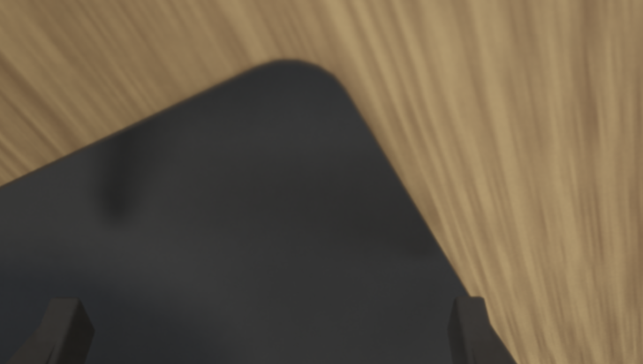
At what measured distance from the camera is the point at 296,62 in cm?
9.5

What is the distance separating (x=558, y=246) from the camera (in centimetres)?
12.8

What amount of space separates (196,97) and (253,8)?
0.062 feet

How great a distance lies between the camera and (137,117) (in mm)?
104

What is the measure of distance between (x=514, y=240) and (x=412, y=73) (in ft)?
0.163

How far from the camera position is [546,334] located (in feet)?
0.500

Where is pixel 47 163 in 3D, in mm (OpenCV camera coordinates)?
(-51, -4, 111)

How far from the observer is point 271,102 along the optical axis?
100 mm

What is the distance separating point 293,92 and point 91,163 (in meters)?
0.041

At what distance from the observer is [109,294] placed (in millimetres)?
137

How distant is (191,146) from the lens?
10.6 centimetres

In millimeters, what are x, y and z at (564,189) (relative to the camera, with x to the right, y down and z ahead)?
(48, 1, 116)

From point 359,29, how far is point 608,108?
4.6cm

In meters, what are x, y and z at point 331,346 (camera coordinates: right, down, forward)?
(0.003, 0.042, 0.153)

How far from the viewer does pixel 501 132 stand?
0.106 meters

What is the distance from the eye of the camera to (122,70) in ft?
0.318
